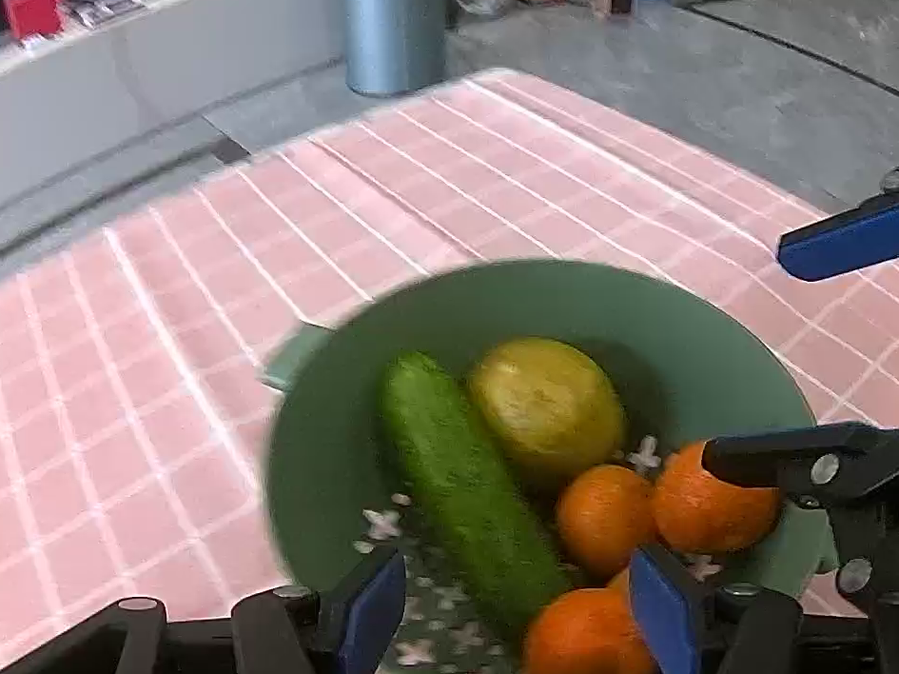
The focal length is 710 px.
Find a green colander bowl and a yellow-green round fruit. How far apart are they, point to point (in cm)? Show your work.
Green colander bowl: at (361, 385), depth ≈ 28.5 cm
Yellow-green round fruit: at (547, 408), depth ≈ 27.8 cm
Gap in the image plane ≈ 7.6 cm
Depth gap = 28.5 - 27.8 = 0.7 cm
Total distance = √(gap in the image plane² + depth gap²) = √(7.6² + 0.7²) = 7.6 cm
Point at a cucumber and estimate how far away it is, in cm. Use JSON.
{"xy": [466, 489], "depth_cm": 25.7}
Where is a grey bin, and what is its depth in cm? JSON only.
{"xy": [387, 6], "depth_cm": 137.1}
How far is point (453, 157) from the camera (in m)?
0.53
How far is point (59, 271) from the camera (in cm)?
43.5
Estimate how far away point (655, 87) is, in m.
1.59
